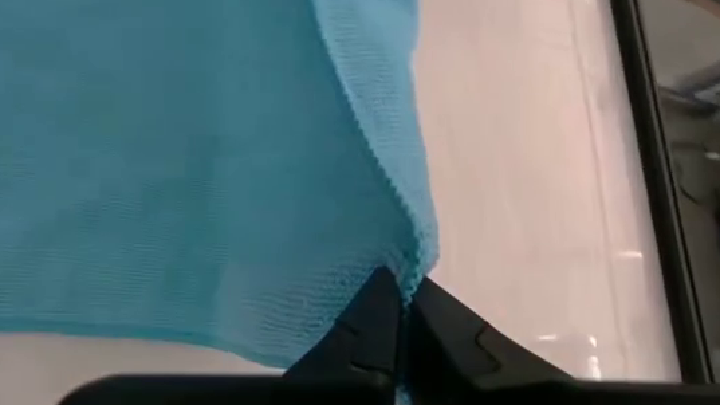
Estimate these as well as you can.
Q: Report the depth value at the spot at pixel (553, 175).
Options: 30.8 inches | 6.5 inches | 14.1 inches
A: 14.1 inches
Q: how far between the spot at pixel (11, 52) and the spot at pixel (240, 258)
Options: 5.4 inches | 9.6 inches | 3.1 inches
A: 5.4 inches
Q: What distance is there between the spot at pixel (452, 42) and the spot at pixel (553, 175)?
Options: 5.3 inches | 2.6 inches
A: 5.3 inches
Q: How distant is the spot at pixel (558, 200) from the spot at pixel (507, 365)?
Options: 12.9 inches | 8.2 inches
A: 12.9 inches
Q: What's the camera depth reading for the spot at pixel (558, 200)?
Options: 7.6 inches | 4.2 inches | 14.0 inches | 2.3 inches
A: 14.0 inches
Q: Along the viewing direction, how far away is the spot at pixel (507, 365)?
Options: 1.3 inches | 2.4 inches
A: 2.4 inches
